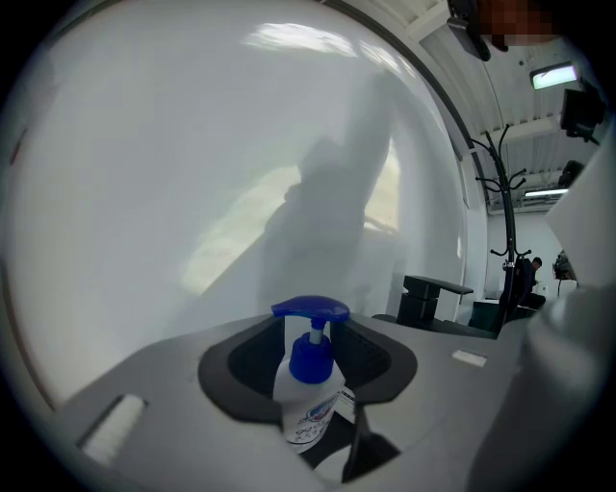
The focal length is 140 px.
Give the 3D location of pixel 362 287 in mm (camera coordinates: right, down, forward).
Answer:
(80, 63, 203)

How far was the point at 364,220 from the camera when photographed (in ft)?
0.663

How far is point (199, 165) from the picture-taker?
0.370 ft

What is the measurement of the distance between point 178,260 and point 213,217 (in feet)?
0.173

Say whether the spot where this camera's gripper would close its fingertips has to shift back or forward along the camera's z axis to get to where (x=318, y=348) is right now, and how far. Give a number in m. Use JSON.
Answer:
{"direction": "back", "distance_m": 0.023}

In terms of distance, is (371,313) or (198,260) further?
(371,313)

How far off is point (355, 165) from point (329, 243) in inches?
5.00

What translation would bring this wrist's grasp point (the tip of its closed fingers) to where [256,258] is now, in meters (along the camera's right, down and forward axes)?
(-0.060, -0.040, 0.031)

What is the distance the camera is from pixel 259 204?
141mm

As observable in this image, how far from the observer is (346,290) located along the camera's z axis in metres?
0.191

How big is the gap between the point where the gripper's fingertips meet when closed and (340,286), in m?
0.083

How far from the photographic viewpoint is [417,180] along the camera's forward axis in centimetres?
28.0

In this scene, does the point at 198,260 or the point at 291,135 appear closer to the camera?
the point at 198,260

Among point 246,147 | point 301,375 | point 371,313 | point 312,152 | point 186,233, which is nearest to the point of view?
point 301,375

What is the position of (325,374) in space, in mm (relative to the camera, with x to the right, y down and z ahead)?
(13, 96, 86)

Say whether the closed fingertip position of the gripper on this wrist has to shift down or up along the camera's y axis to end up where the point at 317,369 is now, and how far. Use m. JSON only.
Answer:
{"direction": "down", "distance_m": 0.034}

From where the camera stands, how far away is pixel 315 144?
0.167m

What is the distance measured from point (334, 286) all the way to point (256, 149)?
18.8 centimetres

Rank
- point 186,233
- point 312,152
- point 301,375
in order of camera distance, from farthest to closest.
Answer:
point 312,152, point 186,233, point 301,375

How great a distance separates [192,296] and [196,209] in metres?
0.084

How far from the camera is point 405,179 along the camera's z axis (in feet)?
0.841

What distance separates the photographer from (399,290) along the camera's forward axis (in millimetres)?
245

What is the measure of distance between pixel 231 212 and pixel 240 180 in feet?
0.115

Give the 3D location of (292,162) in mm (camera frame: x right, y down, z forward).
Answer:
(-19, -96, 155)

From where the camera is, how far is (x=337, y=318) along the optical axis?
0.080 meters

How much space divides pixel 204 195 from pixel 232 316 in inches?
4.87
